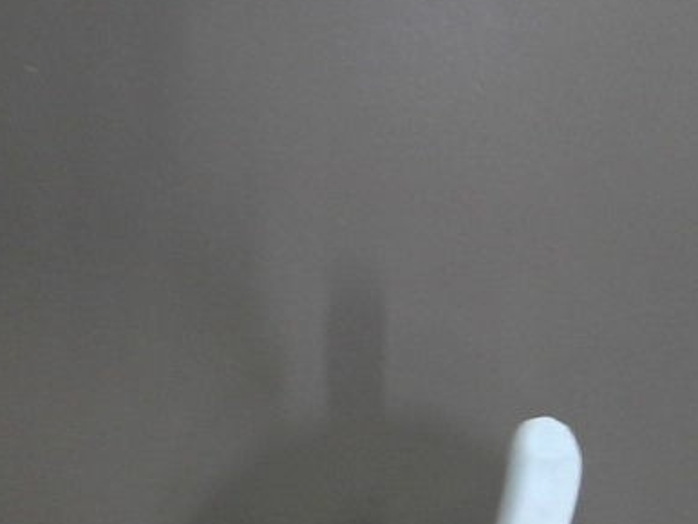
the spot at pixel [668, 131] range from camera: 0.29 meters.
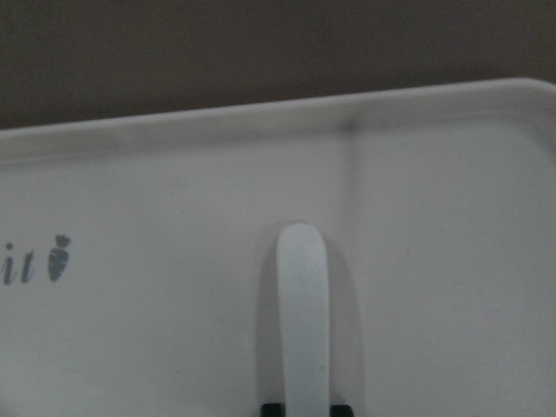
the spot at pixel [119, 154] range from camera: 0.14 meters.
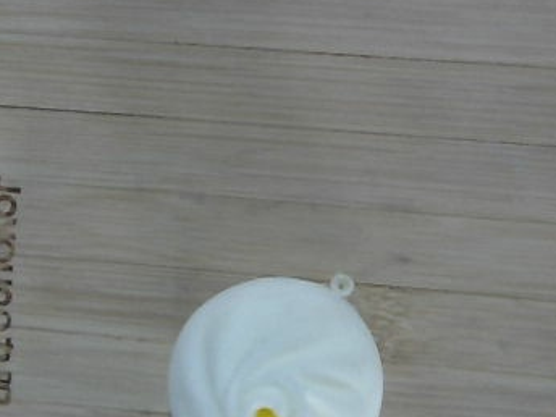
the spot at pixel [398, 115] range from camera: 0.22 meters.
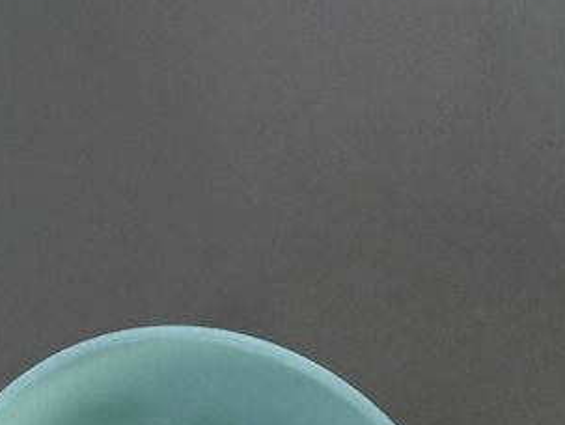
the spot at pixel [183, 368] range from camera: 0.21 meters.
